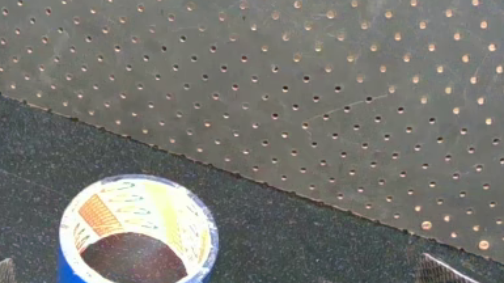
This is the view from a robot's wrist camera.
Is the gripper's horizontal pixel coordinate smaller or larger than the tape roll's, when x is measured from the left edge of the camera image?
larger
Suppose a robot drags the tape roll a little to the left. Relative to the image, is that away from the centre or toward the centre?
away from the centre
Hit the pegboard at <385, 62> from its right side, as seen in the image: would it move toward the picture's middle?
yes
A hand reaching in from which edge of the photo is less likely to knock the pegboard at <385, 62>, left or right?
left
